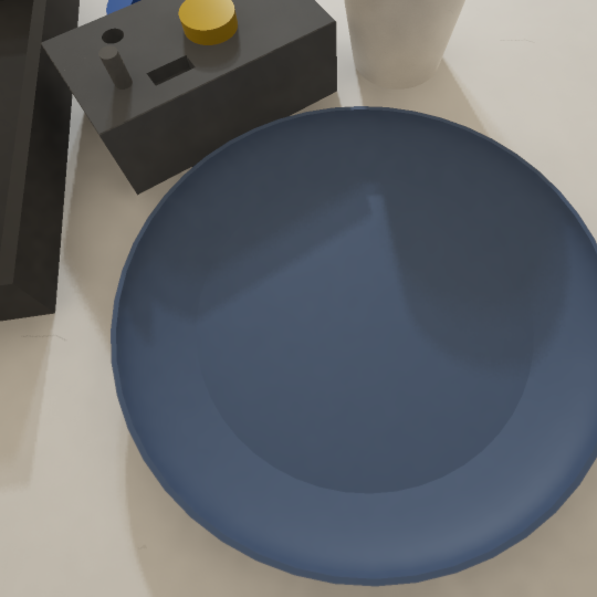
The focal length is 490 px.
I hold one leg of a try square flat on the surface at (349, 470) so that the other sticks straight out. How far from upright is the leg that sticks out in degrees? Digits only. 0
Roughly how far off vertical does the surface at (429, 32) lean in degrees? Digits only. 9
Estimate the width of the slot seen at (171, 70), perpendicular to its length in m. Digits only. 0.01
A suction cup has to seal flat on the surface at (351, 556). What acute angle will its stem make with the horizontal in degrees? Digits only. 53
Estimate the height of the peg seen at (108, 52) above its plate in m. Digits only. 0.02
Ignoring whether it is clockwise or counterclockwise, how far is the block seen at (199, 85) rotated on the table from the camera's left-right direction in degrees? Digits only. 33
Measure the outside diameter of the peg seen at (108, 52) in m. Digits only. 0.01
